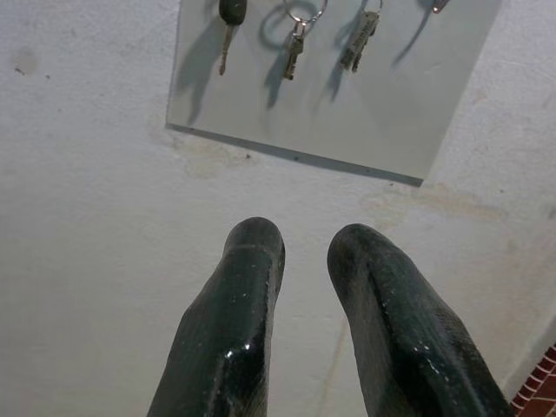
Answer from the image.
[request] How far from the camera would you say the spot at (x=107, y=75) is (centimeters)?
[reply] 34.1 cm from the camera.
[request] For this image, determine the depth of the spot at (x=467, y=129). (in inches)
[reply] It's about 15.0 in away.
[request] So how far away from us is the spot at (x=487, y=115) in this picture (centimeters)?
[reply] That's 37.5 cm.
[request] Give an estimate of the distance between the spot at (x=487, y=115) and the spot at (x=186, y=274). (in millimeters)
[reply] 389 mm
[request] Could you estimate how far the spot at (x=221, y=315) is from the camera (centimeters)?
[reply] It's about 6.1 cm away.
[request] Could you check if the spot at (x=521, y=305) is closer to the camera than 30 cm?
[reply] no
